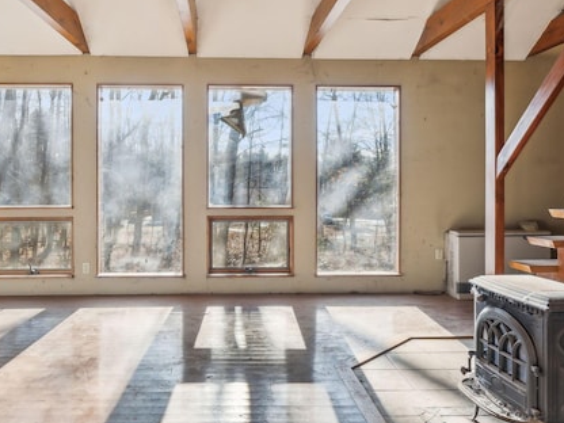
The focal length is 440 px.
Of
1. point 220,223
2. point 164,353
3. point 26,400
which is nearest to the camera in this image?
point 26,400

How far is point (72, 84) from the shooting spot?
474cm

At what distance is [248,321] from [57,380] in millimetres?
1706

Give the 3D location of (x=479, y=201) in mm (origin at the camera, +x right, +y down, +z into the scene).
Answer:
(2282, -129, 5347)

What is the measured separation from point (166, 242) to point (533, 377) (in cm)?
382

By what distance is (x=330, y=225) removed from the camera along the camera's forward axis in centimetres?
521

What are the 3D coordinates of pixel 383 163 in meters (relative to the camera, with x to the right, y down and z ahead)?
(1.17, -0.57, 5.27)

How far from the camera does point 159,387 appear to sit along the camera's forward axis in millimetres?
2774

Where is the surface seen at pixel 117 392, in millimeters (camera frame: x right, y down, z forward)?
(-1019, 1111, 2683)

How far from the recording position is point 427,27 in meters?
4.58

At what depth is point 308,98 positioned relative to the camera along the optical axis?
5.05 metres

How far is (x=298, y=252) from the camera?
16.8ft

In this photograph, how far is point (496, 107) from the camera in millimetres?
3522

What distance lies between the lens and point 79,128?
477cm

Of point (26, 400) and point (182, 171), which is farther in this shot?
point (182, 171)

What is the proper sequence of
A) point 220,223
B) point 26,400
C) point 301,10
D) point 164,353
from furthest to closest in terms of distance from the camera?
point 220,223, point 301,10, point 164,353, point 26,400

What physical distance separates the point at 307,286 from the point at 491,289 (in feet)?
9.79

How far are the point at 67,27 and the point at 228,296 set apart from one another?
127 inches

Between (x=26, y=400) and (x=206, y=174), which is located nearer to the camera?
(x=26, y=400)

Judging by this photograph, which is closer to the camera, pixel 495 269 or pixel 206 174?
pixel 495 269

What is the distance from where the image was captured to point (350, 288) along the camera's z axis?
5198 mm

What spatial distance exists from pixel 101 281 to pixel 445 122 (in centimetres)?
437

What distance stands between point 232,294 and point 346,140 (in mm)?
2219
